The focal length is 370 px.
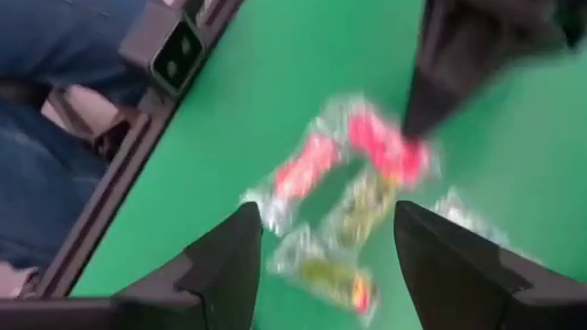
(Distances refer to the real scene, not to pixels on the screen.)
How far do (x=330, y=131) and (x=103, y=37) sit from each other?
13.34 inches

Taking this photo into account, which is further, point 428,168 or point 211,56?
point 211,56

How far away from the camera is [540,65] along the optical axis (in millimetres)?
260

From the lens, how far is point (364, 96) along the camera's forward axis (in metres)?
0.26

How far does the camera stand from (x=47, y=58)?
0.45 meters

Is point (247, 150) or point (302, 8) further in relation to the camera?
point (302, 8)

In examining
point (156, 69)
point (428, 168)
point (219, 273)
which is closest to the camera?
point (219, 273)

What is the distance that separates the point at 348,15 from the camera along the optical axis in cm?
27.7

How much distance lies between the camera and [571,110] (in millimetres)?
252

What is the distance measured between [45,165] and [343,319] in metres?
0.40

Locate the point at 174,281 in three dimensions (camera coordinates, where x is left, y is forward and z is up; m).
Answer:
(0.020, 0.062, -0.020)

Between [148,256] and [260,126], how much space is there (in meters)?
0.12

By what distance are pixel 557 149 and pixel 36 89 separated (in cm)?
59.4

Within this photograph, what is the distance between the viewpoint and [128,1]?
1.441ft

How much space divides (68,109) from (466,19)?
117.2 cm

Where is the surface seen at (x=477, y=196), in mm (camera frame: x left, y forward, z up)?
(-121, 243, -21)

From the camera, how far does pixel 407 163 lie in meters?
0.20

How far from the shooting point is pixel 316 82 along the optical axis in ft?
0.88

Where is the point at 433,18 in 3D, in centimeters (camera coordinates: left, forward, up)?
(-6.3, 16.6, 6.6)

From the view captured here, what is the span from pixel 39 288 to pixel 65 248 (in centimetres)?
3.1

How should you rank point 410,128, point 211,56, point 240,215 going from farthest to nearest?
point 211,56 → point 410,128 → point 240,215

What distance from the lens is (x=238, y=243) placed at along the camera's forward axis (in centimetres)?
7.7

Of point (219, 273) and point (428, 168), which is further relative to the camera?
point (428, 168)
